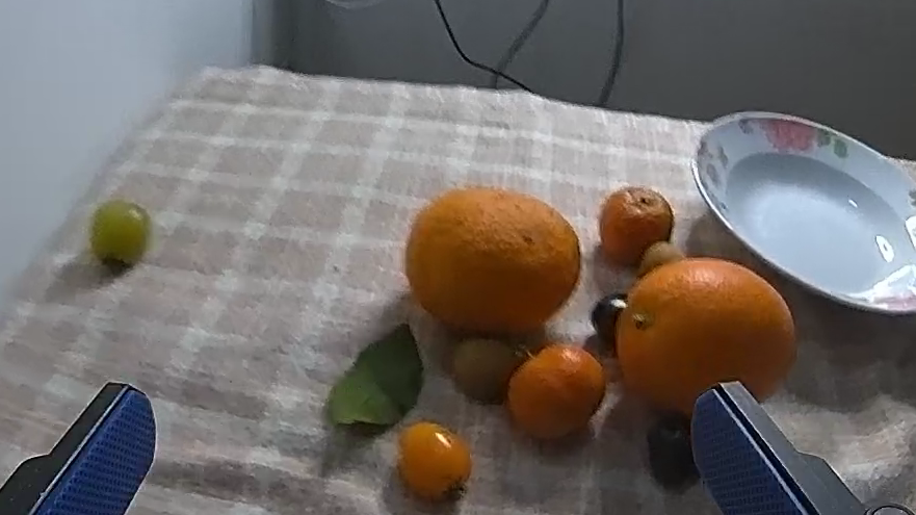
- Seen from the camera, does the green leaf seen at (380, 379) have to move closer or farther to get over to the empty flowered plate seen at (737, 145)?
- Farther.
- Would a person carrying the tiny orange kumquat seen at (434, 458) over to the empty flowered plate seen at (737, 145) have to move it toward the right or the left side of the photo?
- Right.
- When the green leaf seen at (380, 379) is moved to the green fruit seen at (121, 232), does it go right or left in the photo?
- Left.
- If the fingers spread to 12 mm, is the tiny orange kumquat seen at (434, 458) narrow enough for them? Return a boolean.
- False
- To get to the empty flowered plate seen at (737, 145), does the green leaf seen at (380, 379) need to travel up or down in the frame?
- Up.
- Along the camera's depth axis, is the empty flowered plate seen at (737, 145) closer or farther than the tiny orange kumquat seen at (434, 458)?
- Farther.
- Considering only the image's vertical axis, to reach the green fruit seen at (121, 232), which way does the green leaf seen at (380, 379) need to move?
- Up.
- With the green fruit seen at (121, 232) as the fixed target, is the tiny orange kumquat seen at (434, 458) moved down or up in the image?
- Up.
